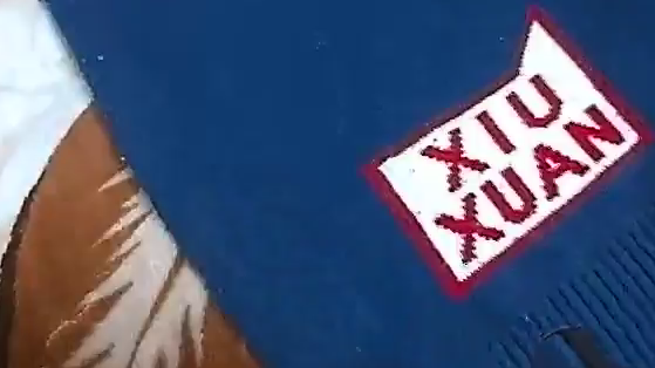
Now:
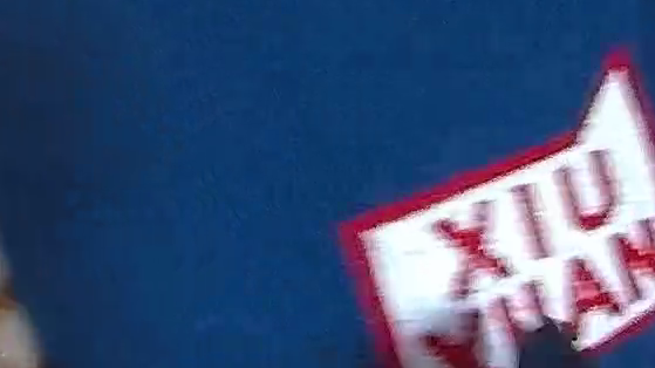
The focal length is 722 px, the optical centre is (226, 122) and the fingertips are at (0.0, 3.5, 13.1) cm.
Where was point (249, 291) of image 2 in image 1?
[318, 221]
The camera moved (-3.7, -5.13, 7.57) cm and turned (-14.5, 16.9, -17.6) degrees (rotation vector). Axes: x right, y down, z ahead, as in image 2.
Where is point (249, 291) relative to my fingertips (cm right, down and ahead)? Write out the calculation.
Same point in image 1: (318, 221)
Lens distortion: small
Corrected for the turn = (318, 221) rotated by (14.5, -16.9, 17.6) degrees = (99, 29)
Parallax in y = 29 − 291 = -262 px
Pixels from centre = 29 − 122 = -93 px
Depth = (focal length × move down − pixels from centre × move ahead) ÷ parallax = (722 × (-5.13) − (-93) × 7.57) ÷ (-262) = (-3703.86 − (-704.01)) ÷ (-262) = -2999.85 ÷ (-262) = 11.4 cm
Right of the camera = (x − centre x) × depth ÷ focal length = (249 − 226) × 11.4 ÷ 722 = 0.4 cm
Down from the camera = (y − centre y) × depth ÷ focal length = (291 − 122) × 11.4 ÷ 722 = 2.7 cm
Offset = (right, down, depth) − fingertips = (0.4, 2.7, 11.4) − (0.0, 3.5, 13.1) = (0.4, -0.8, -1.7) cm
Would the fingertips close on that exact spot? maybe
